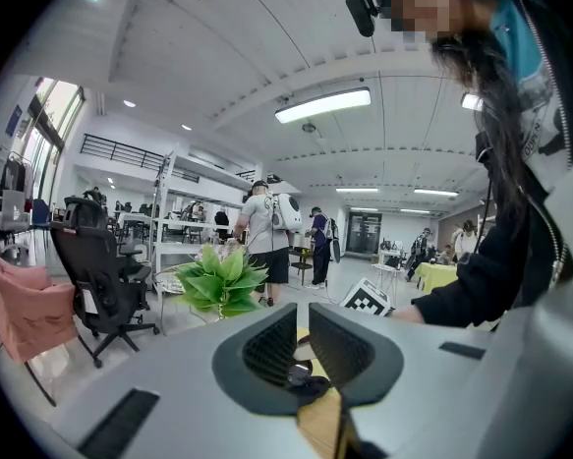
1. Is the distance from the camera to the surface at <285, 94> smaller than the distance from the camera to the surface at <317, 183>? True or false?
true
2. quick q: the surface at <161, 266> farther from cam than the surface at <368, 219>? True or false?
false
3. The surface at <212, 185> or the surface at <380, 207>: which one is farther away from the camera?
the surface at <212, 185>
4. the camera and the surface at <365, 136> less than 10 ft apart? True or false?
true
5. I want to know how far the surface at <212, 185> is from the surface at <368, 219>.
~22.1 ft
